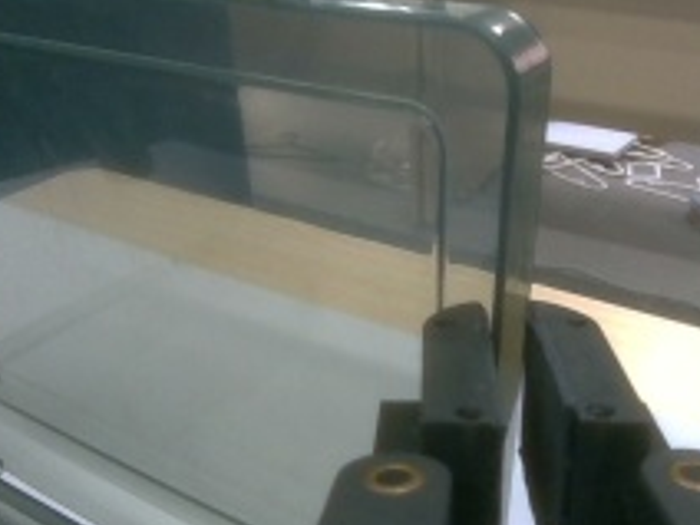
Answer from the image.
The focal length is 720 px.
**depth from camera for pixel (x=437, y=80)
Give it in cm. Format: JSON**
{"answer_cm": 8.9}

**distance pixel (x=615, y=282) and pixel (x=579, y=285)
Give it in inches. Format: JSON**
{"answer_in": 3.4}

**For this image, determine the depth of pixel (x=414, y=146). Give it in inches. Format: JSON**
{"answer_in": 3.8}

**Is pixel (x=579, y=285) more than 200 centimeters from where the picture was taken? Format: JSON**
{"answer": false}

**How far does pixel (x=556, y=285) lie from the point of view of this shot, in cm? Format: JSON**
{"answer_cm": 156.2}

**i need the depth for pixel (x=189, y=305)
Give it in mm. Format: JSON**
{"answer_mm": 167}

